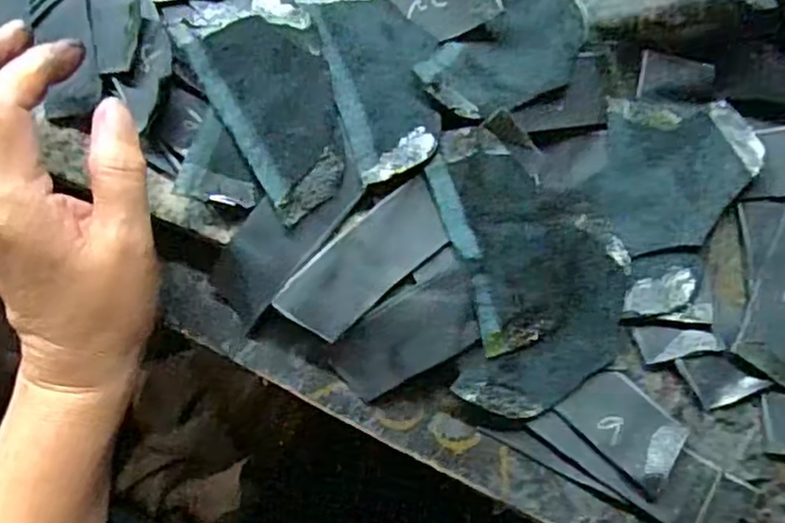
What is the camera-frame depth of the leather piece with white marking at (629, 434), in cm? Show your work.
Edges: (575, 390), (668, 476)
True span across the view ≈ 5.0 cm
Span in pixels = √((668 - 575)² + (476 - 390)²) = 127 px
Focal length ≈ 720 px
Depth = focal length × true span / span in pixels = 720 × 5.0 / 127 = 28.3 cm
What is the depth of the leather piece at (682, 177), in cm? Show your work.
Edges: (582, 183), (750, 183)
True span across the view ≈ 6.8 cm
Span in pixels = 750 - 582 = 168 px
Depth = focal length × true span / span in pixels = 720 × 6.8 / 168 = 29.1 cm
